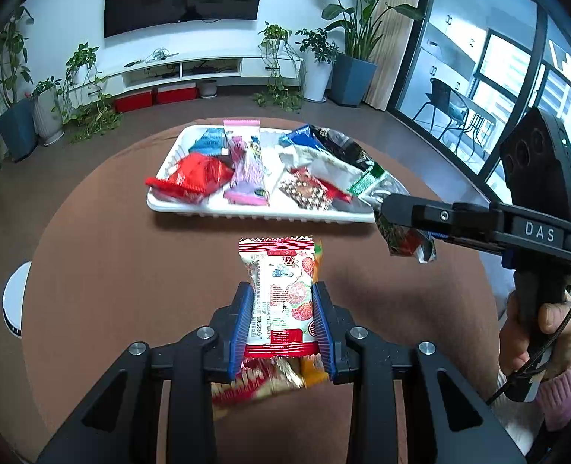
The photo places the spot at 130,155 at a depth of 32.3 cm.
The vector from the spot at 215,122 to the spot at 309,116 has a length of 150.3 cm.
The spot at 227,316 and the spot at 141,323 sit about 15.2 cm from each other.
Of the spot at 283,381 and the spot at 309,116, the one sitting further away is the spot at 309,116.
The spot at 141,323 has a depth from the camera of 17.1 cm.
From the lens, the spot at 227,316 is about 8.2 cm away.
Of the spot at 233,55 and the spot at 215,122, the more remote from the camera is the spot at 233,55.
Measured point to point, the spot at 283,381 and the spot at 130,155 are 41.2 cm apart.
